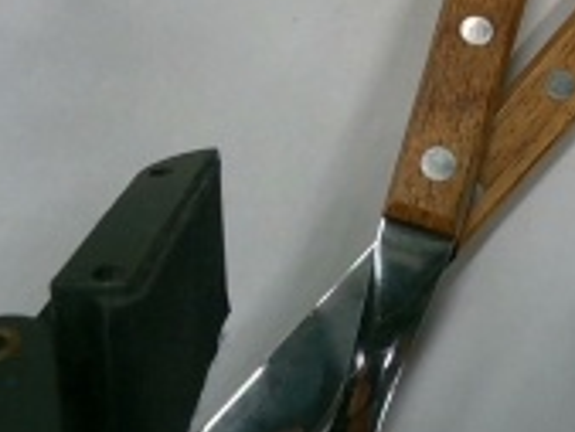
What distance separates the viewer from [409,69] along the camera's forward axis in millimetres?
146

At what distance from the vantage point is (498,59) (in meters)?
0.13

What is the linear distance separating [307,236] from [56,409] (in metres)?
0.08

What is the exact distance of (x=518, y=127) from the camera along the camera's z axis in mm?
132

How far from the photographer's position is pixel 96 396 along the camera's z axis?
0.241 feet

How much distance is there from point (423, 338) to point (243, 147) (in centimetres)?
5.0

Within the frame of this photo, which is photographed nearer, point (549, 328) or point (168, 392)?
point (168, 392)

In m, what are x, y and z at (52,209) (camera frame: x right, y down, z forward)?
(-0.045, -0.002, 0.148)

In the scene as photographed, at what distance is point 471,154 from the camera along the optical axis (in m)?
0.12

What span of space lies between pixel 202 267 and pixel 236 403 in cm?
4.5

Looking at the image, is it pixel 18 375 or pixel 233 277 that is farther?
pixel 233 277

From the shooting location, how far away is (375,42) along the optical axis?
14.7 centimetres

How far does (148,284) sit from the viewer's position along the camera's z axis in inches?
2.95

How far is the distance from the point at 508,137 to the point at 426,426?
55 mm

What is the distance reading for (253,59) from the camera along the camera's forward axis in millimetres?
149

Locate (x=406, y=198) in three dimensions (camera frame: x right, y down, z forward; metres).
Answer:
(0.020, -0.003, 0.121)

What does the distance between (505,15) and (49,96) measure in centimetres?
9.1

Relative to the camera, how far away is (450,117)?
0.12m

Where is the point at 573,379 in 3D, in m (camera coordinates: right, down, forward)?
(0.053, 0.030, 0.135)

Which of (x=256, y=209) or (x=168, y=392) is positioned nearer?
(x=168, y=392)

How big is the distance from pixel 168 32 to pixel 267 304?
0.192ft
